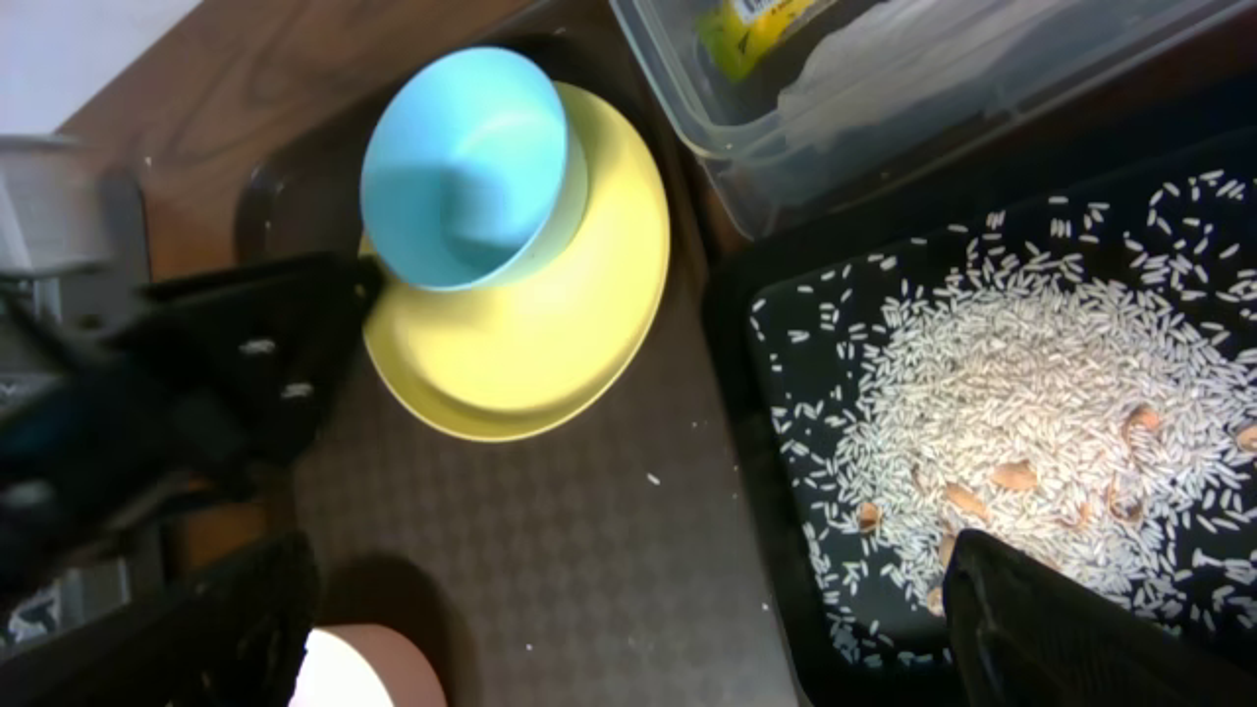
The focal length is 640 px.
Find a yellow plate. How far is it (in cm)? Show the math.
Location: (499, 356)
Edge pixels: (427, 422), (649, 155)
Size in the image = √((649 - 427)² + (422 - 155)²) = 347 px
Actual size ≈ 17.6 cm
Distance from the camera = focal length × actual size / size in the image = 640 × 17.6 / 347 = 32.5 cm
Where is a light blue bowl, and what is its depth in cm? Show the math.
Location: (474, 193)
Edge pixels: (420, 72), (515, 280)
Size in the image = √((515 - 420)² + (280 - 72)²) = 229 px
Actual size ≈ 11.3 cm
Distance from the camera = focal length × actual size / size in the image = 640 × 11.3 / 229 = 31.6 cm
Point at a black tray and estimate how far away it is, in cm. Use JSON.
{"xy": [957, 195], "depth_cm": 25.5}
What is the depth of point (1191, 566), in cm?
21.6
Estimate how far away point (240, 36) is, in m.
0.455
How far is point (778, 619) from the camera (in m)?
0.258
